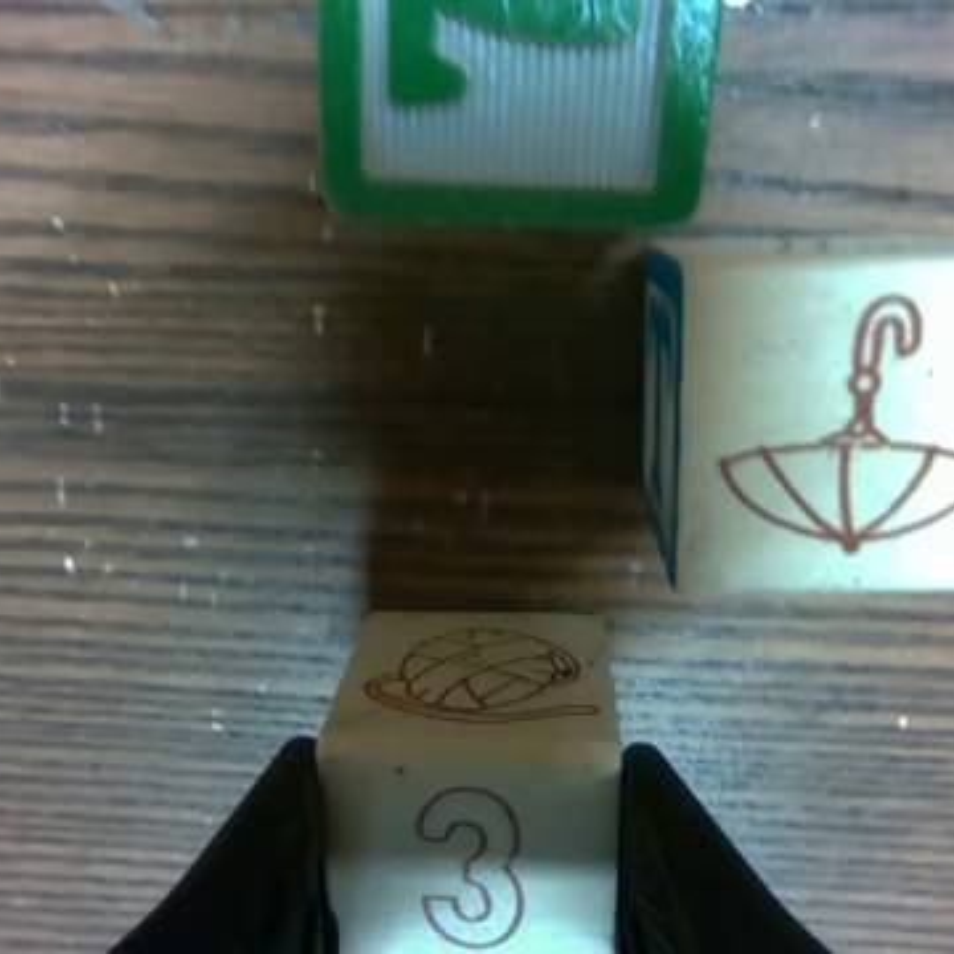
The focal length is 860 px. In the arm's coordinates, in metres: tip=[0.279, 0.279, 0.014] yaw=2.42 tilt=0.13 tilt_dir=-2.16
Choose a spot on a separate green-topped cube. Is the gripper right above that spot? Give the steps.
Separate green-topped cube: pixel (518, 107)
Going straight down, the gripper lands at: (499, 789)
Offset right in the image: about 0.002 m
Offset up in the image: about 0.068 m
Image right, in the arm's axes = (cos(yaw), sin(yaw)) = (cos(2.42), sin(2.42)) = (-0.751, 0.661)
Image up, in the arm's axes = (-sin(yaw), cos(yaw)) = (-0.661, -0.751)
Move = offset right * image right + offset up * image up = 0.002 * (-0.751, 0.661) + 0.068 * (-0.661, -0.751) = (-0.046, -0.050) m
Goal = tip + move = (0.279, 0.279) + (-0.046, -0.050) = (0.233, 0.229) m
Distance to move = sqrt((-0.046)^2 + (-0.050)^2) = 0.068 m
Lined up (within 0.02 m)? 0.068 >= 0.02, so no
